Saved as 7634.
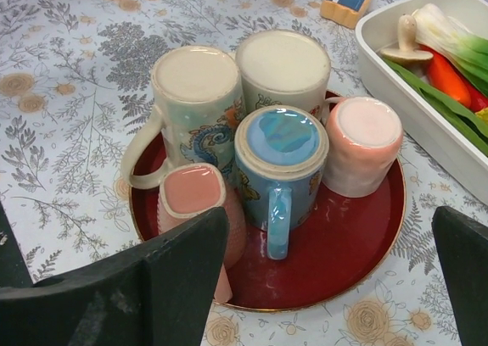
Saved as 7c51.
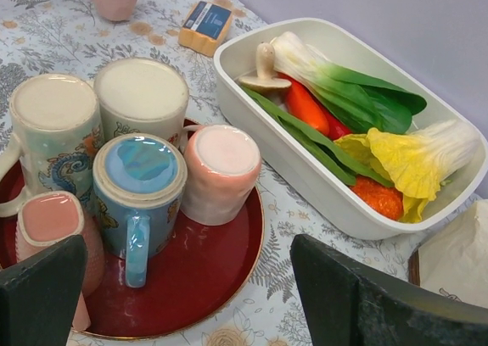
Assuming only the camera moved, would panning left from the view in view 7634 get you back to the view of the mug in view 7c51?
No.

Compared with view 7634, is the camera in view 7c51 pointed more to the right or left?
Right.

